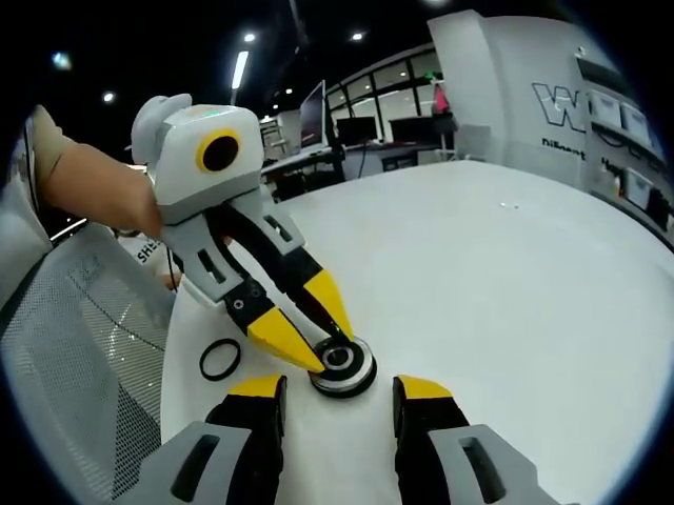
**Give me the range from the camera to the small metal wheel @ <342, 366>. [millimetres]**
Somewhere near 121 millimetres.

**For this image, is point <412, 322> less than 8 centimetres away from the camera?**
No.

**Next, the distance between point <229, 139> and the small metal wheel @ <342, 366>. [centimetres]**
Just about 14.6 centimetres.

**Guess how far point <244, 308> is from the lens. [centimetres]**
It's about 11.0 centimetres away.

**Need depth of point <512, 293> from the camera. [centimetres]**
Point <512, 293> sits about 16.3 centimetres away.

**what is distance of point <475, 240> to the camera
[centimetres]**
It's about 25.1 centimetres away.

